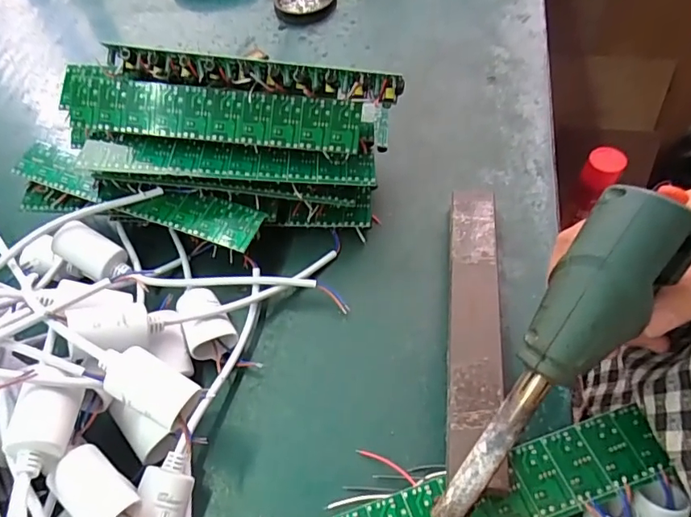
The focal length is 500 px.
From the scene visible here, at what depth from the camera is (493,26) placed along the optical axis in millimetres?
492

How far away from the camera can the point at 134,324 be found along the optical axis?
0.931 ft

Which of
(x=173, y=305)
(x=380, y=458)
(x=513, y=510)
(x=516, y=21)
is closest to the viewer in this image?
(x=513, y=510)

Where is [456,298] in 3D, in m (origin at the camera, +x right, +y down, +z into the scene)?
(0.071, 0.026, 0.325)

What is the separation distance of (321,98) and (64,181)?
0.204m

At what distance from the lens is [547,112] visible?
0.430 metres

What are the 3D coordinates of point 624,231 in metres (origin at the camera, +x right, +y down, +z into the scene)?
(0.112, -0.010, 0.207)

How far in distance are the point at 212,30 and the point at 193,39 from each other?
0.023m

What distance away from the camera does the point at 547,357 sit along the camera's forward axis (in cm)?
21.3

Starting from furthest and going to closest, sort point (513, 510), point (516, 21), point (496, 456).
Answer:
point (516, 21), point (513, 510), point (496, 456)

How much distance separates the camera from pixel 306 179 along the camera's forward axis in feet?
1.151

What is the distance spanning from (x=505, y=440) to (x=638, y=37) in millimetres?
938

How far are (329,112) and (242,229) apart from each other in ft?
0.333

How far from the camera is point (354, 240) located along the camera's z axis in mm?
380

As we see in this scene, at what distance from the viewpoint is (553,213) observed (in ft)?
1.241

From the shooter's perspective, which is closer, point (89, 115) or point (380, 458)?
point (380, 458)

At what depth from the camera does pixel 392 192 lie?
397 millimetres

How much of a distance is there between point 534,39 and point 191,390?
43.6cm

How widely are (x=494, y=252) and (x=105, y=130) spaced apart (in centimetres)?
28.6

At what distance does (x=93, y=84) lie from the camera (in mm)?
348

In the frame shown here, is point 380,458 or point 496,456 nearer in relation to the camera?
point 496,456

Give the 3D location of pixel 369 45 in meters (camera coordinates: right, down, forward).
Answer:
(0.022, -0.207, 0.497)

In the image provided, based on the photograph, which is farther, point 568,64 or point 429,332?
point 568,64
